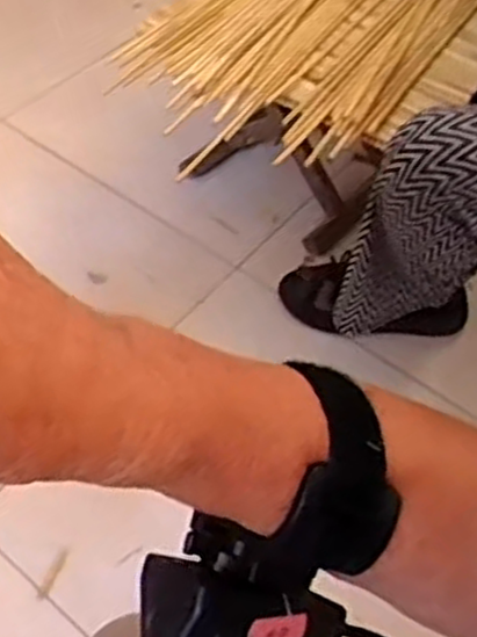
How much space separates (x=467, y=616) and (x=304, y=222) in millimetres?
890

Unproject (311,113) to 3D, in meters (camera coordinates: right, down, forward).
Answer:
(0.085, -0.243, 1.000)

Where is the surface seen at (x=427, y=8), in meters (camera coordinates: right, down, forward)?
(0.245, -0.405, 1.107)

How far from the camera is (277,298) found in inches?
44.03

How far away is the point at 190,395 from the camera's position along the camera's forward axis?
0.838 ft

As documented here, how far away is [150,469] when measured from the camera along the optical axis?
245 mm

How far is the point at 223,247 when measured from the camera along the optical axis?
3.833 ft

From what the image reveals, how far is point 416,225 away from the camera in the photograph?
0.812 meters

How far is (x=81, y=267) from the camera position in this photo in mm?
1125

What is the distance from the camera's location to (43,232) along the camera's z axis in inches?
44.71

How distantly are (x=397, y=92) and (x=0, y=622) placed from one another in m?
0.713

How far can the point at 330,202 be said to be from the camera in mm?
1181

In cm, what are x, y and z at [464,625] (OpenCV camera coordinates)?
(7.5, 10.3, 32.3)

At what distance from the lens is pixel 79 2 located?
1.632 meters
